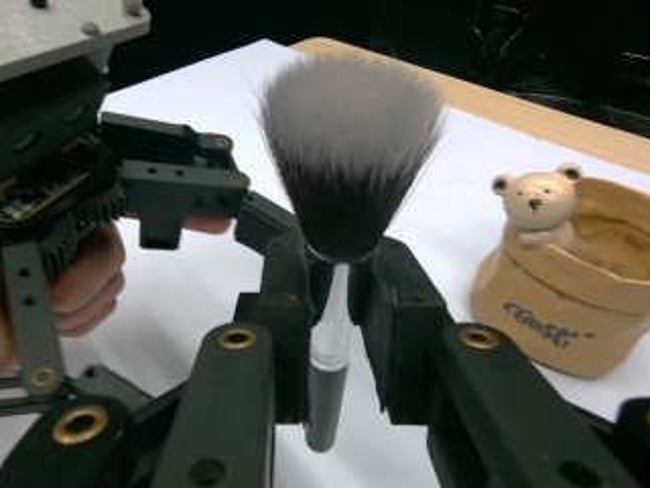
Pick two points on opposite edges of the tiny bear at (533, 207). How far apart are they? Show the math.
Actual size: about 3.1 cm
Edges: (530, 245), (537, 174)
Size in the image = sqrt((537 - 530)^2 + (245 - 174)^2) = 71 px
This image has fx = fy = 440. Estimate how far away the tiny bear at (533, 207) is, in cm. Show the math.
Depth = focal length * actual size / size in the image = 440 * 3.1 / 71 = 19.2 cm
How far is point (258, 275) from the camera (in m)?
0.295
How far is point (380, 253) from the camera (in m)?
0.092
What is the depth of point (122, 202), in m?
0.163
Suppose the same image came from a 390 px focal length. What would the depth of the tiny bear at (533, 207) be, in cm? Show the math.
Depth = focal length * actual size / size in the image = 390 * 3.1 / 71 = 17.0 cm
